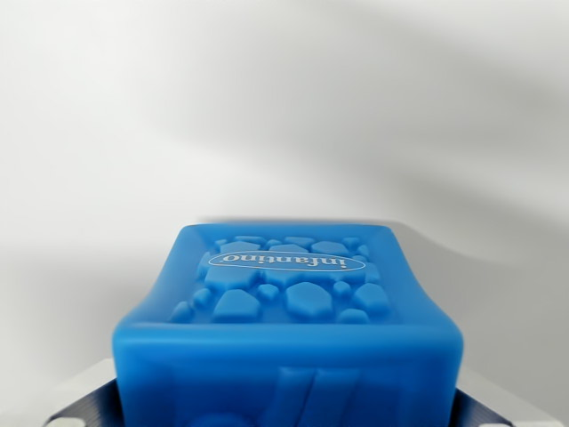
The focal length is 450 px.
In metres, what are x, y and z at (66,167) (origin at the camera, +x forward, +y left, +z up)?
(0.118, 0.058, 0.012)

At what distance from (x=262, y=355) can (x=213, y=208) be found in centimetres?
5.7

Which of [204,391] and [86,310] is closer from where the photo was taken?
[204,391]

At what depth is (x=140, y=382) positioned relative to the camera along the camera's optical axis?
74mm

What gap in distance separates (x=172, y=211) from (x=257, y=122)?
3.3 cm

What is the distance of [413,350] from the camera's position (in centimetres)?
7.3

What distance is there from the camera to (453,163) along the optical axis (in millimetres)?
118

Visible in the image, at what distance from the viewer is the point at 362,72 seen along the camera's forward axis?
0.111 metres

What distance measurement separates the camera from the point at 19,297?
128 millimetres

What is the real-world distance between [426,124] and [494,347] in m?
0.070

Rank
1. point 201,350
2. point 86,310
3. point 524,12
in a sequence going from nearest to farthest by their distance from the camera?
point 201,350
point 524,12
point 86,310

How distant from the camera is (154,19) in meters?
0.107

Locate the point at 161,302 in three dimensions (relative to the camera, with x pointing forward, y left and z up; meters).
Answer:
(0.081, 0.023, -0.016)

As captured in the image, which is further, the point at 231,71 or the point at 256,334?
the point at 231,71

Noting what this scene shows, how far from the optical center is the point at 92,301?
0.423 feet

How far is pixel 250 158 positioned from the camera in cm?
11.7

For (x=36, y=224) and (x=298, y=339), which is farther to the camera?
(x=36, y=224)

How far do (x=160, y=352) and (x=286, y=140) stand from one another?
63mm

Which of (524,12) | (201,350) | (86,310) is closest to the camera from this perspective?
(201,350)

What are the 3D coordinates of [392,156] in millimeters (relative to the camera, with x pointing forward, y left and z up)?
(117, -26, 15)

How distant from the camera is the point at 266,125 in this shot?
0.376 ft

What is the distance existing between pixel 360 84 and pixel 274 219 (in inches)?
1.62

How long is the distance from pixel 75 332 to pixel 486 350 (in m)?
0.121
